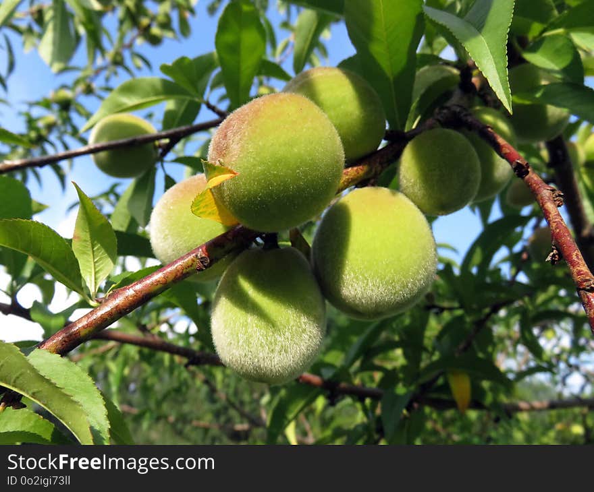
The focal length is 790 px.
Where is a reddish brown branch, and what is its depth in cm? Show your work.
Location: (146, 288)
Edges: (41, 347), (250, 230)
Span in pixels = √((250 - 41)² + (347 - 230)²) = 240 px
Real span ≈ 7.7 cm
Distance = focal length · real span / span in pixels = 790 · 7.7 / 240 = 25.3 cm
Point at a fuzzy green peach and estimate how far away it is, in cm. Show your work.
Location: (268, 316)
Edges: (266, 382), (270, 250)
Span in pixels = √((270 - 266)² + (382 - 250)²) = 132 px
Real span ≈ 4.5 cm
Distance = focal length · real span / span in pixels = 790 · 4.5 / 132 = 26.9 cm
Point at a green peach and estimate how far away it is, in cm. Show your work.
Location: (277, 162)
Edges: (262, 230), (291, 94)
Span in pixels = √((291 - 262)² + (230 - 94)²) = 139 px
Real span ≈ 4.4 cm
Distance = focal length · real span / span in pixels = 790 · 4.4 / 139 = 25.0 cm
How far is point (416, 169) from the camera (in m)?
0.300
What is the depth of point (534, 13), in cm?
33.8
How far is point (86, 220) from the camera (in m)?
0.285
